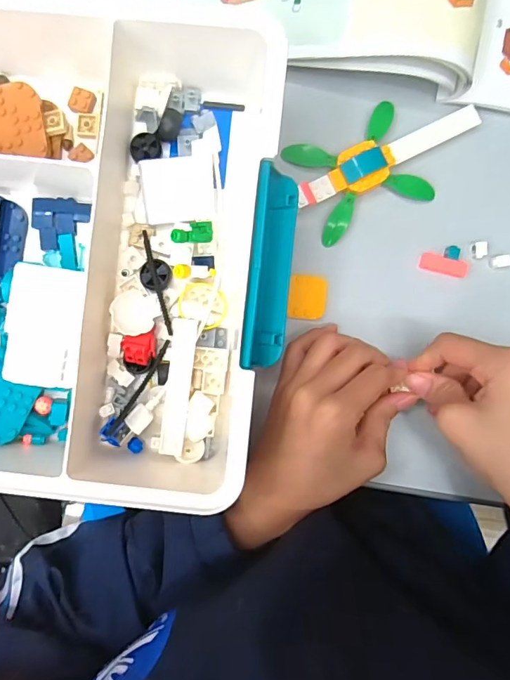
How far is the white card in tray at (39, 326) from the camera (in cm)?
31.1
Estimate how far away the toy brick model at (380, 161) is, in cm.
33.6
